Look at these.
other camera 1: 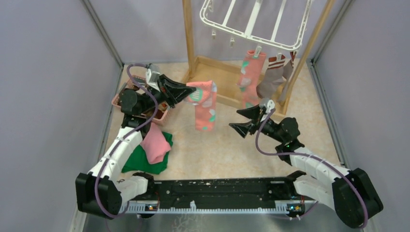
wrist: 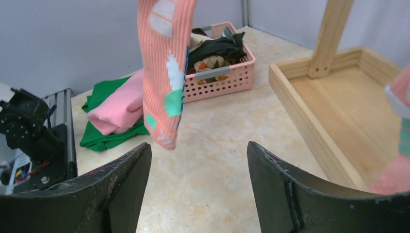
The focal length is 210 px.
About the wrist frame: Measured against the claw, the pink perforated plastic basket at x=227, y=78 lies right.
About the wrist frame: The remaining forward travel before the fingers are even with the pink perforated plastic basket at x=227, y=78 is 12.4 inches.
